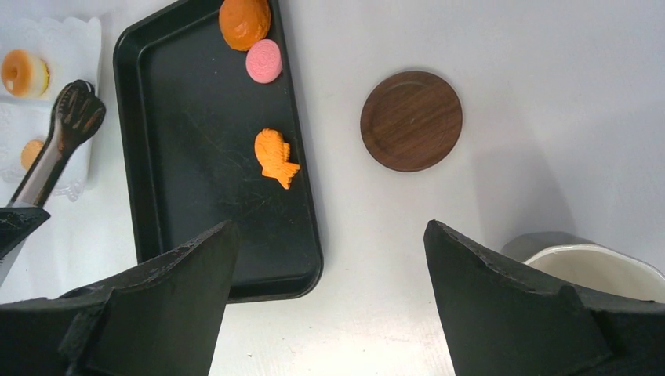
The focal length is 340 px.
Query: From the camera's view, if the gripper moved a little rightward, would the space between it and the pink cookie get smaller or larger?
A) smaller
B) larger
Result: B) larger
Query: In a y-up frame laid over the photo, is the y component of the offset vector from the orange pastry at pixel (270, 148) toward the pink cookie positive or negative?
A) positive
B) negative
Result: A) positive
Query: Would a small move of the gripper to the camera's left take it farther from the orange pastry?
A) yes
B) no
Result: B) no
